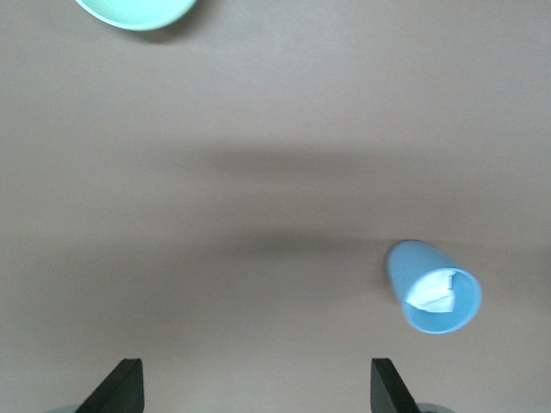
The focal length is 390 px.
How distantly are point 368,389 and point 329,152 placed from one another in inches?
13.99

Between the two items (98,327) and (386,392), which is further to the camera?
(98,327)

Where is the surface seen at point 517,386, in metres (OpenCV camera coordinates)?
(0.364, 0.271, 0.561)

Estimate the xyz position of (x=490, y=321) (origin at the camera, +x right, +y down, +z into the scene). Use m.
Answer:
(0.299, 0.161, 0.524)

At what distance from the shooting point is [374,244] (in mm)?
483

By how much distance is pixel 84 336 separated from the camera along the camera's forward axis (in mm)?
508

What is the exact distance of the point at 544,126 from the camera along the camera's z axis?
1.457 feet

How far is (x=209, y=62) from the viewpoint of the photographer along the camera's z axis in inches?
16.24

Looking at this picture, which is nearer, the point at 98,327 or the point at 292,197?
the point at 292,197

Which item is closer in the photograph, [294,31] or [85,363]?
[294,31]

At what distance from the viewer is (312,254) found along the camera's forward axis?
484 millimetres

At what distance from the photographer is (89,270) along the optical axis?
480 millimetres

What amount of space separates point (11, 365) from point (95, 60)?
420mm

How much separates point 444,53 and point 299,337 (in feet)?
1.276

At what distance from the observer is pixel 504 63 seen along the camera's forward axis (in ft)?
1.384

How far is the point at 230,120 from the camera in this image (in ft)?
1.415

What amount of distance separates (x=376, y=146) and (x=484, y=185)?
0.476 ft
